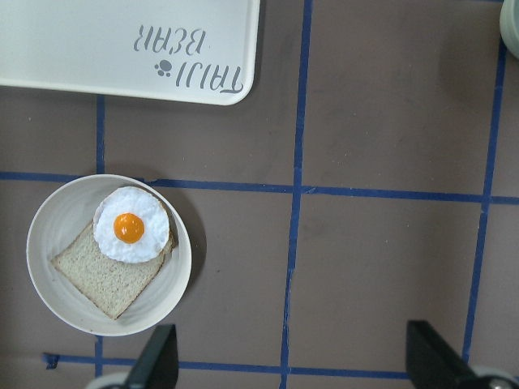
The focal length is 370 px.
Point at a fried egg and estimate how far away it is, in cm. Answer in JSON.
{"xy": [130, 218], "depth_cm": 43.9}
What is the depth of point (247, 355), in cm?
49.1
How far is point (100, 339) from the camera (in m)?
0.489
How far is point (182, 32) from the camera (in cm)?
44.3
